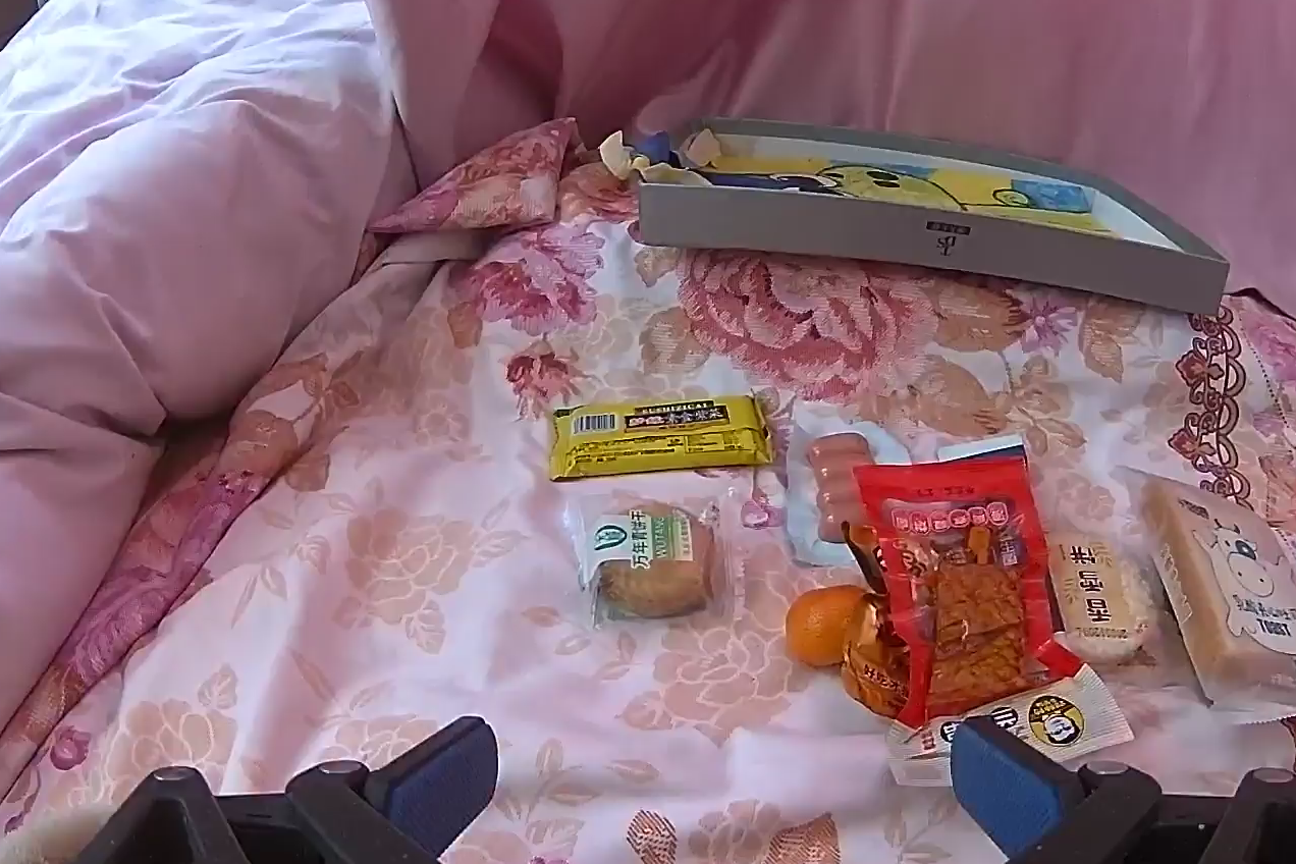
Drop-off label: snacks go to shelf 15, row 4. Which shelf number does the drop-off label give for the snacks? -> Shelf 15.
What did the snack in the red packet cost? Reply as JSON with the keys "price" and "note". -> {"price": null, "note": "The photo doesn't show what it cost, so I can't tell."}
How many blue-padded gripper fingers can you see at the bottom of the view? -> There are two blue-padded gripper fingers.
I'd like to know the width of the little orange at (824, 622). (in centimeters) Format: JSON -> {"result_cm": 2.6}
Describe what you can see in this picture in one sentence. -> Several packaged snacks and a small orange fruit lie on a pink floral bedspread, with a shallow grey box behind them and two dark gripper jaws with blue pads at the bottom edge.
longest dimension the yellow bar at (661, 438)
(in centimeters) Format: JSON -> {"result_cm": 11.0}
